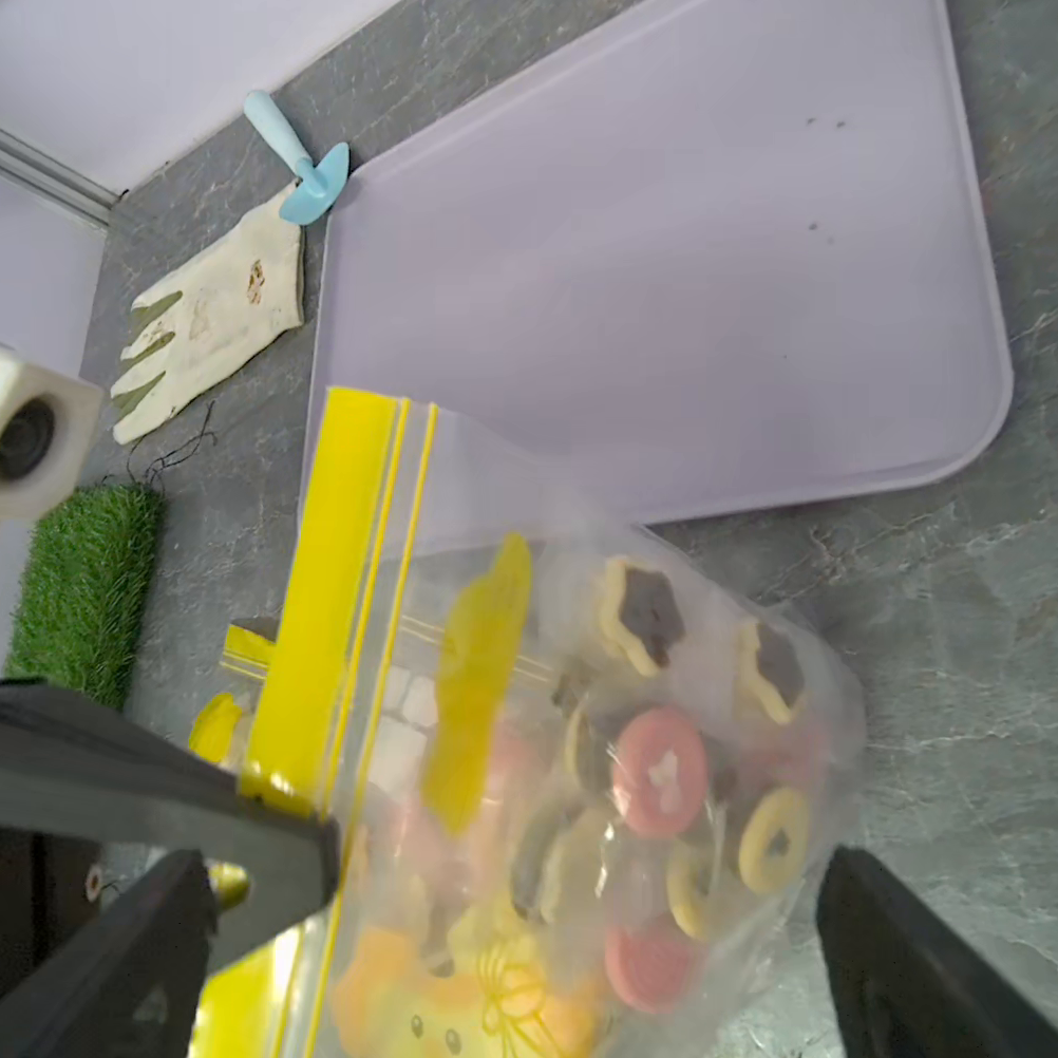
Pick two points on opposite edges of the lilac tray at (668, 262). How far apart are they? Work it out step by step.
Actual size ≈ 38.7 cm
Opposite edges: (322, 286), (973, 167)
Size in the image = √((973 − 322)² + (286 − 167)²) = 662 px
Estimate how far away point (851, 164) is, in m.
0.307
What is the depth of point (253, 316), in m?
0.551
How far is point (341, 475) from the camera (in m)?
0.139
